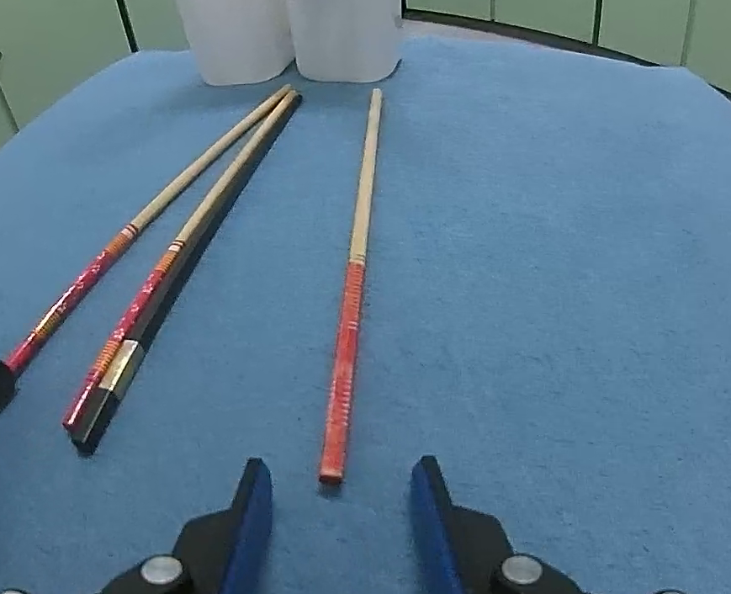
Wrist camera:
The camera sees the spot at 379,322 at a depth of 16.4 cm.
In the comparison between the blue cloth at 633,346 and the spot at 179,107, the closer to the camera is the blue cloth at 633,346.
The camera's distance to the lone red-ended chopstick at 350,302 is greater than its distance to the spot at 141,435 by 2.6 cm.
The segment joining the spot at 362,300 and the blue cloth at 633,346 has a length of 9.1 cm.
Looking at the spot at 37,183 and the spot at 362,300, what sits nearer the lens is the spot at 362,300.
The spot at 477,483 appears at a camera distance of 12.3 cm.
